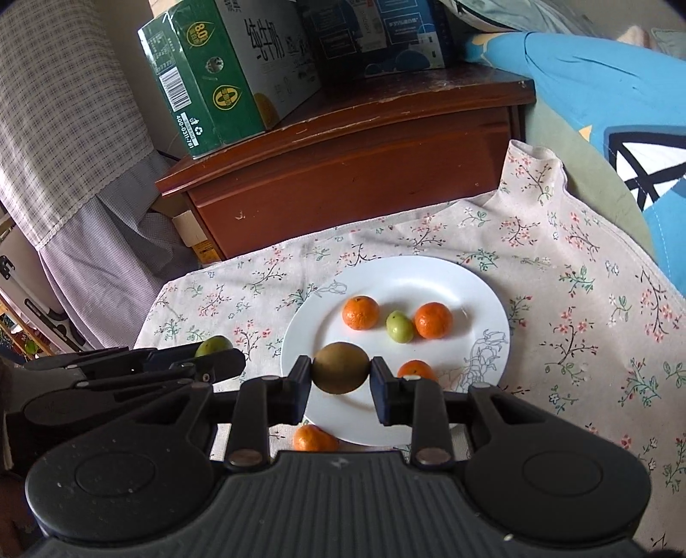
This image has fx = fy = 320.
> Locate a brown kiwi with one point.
[341, 374]
